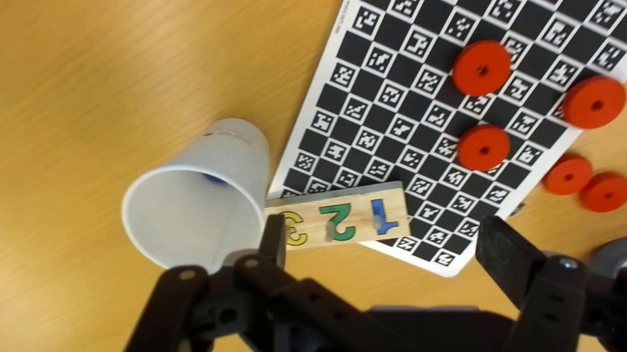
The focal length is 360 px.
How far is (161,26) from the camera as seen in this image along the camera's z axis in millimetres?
265

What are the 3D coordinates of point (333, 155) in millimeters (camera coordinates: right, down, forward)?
(15, -19, 302)

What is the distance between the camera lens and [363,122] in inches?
11.20

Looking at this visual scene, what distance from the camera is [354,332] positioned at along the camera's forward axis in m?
0.08

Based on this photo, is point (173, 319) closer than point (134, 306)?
Yes

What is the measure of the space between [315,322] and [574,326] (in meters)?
0.06

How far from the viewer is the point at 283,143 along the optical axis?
0.31 meters

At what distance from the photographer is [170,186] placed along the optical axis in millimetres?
265

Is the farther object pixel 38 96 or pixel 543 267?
pixel 38 96

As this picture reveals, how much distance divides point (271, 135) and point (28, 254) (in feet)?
1.05

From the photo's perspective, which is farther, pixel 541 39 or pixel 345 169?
pixel 345 169

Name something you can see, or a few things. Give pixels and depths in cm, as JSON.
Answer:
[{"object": "checkered board", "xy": [481, 67], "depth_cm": 25.0}]

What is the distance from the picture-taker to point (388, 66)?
0.26 m

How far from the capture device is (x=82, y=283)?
16.53 inches

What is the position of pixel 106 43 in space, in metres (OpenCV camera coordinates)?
(-0.159, -0.103, 0.274)

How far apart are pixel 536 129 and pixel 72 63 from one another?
1.188 feet

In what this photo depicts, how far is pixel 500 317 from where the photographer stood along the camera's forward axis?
0.09 metres

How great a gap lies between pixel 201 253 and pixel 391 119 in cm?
17.5
